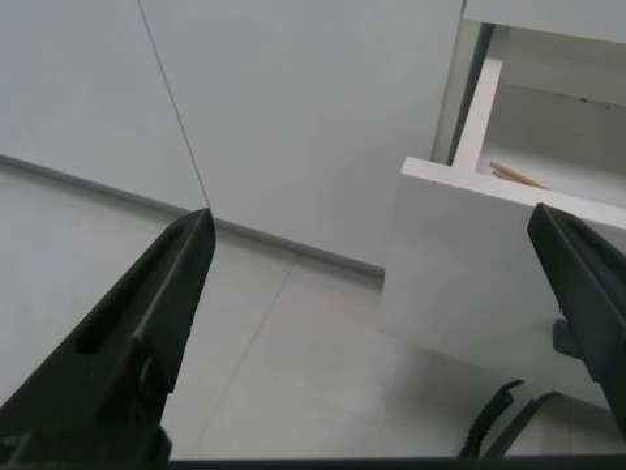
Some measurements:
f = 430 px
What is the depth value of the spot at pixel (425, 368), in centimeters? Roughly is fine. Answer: approximately 73cm
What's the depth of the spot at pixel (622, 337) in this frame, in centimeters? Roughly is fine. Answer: approximately 9cm
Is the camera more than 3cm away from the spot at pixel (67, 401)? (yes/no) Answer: yes
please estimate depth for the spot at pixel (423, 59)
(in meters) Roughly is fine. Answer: approximately 0.45m
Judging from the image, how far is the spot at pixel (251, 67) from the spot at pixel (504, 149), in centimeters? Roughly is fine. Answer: approximately 34cm
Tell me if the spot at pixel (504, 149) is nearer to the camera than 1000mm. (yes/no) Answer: yes
